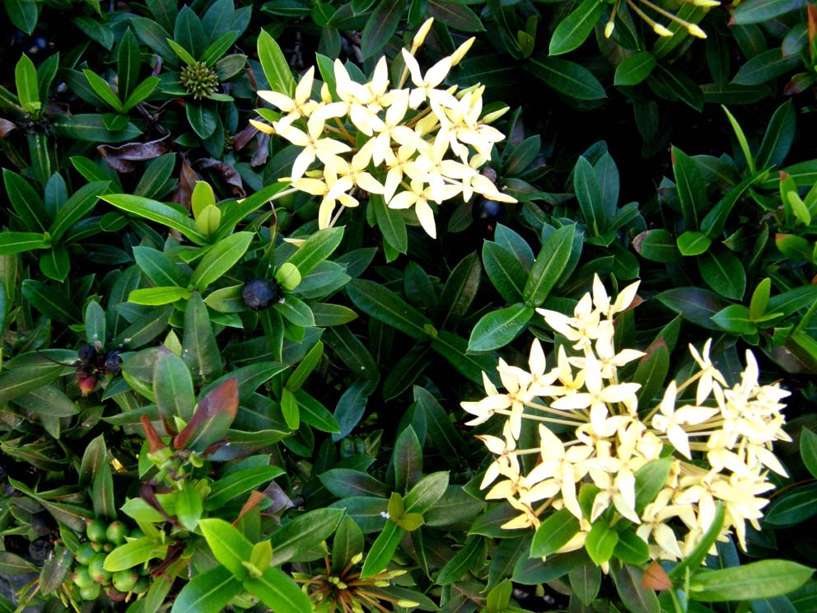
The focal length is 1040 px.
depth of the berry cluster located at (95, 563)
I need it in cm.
39.8 cm, roughly.
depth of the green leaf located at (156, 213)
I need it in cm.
39.7 cm, roughly.
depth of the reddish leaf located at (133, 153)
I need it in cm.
48.2 cm, roughly.
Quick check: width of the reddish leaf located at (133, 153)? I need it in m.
Something like 0.012 m.
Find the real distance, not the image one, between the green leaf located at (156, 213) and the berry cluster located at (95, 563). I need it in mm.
approx 136 mm
